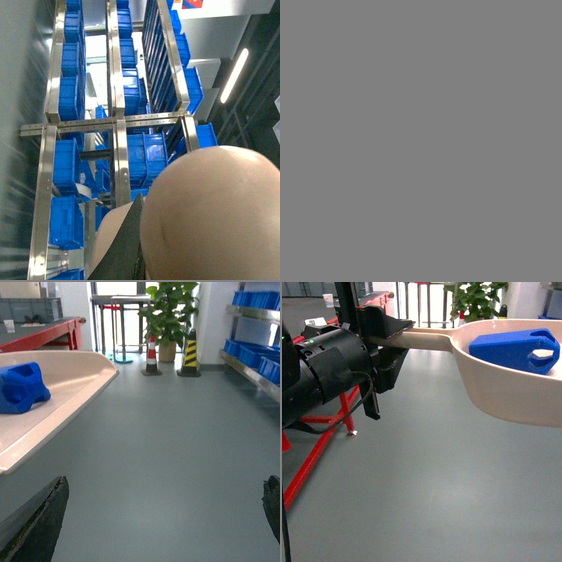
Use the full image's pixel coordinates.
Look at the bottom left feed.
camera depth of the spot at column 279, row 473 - 63.7 inches
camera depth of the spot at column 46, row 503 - 3.1 inches
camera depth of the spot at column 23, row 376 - 10.2 inches
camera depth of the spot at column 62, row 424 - 8.6 inches
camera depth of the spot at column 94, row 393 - 11.0 inches
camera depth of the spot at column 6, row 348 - 58.2 inches
